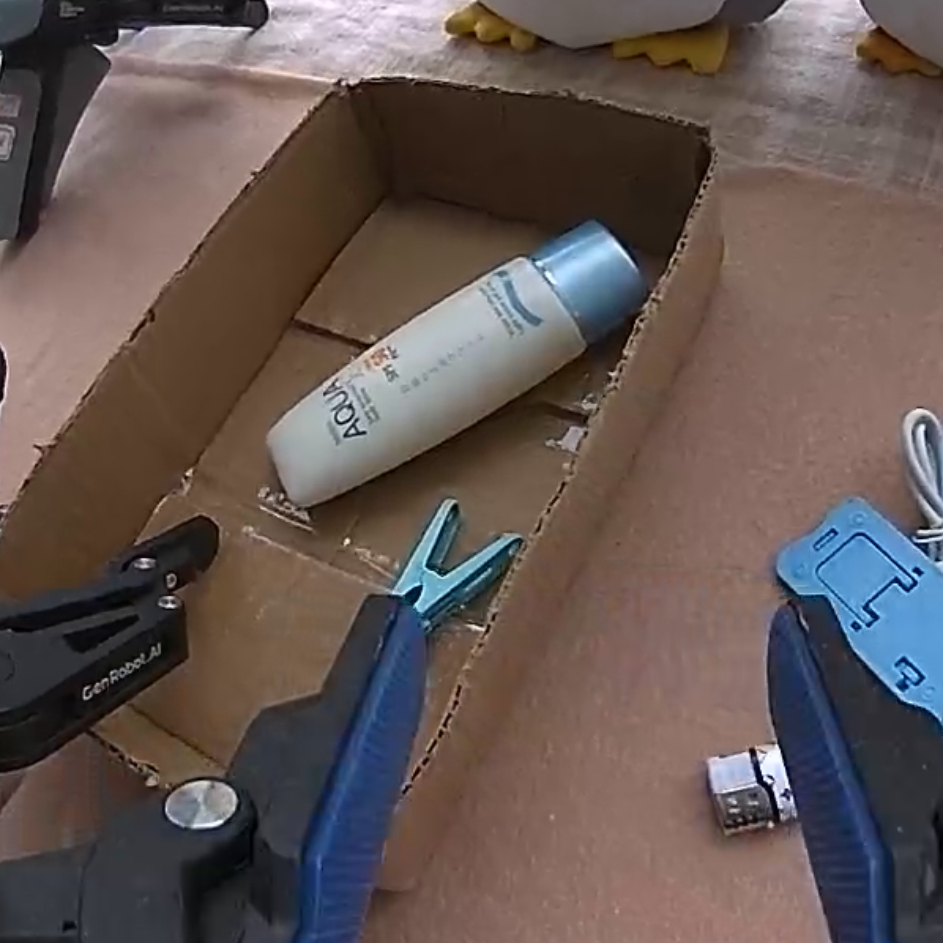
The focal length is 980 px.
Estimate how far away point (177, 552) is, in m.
0.302
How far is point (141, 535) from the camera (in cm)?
33.2
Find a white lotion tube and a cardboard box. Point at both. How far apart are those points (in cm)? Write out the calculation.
White lotion tube: pixel (495, 338), depth ~ 32.3 cm
Cardboard box: pixel (399, 190), depth ~ 41.7 cm
Offset in the image plane ~ 8.6 cm
Depth offset = 41.7 - 32.3 = 9.4 cm
Straight-line distance = sqrt(offset in the image plane**2 + depth offset**2) = sqrt(8.6**2 + 9.4**2) = 12.7 cm
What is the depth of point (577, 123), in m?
0.349
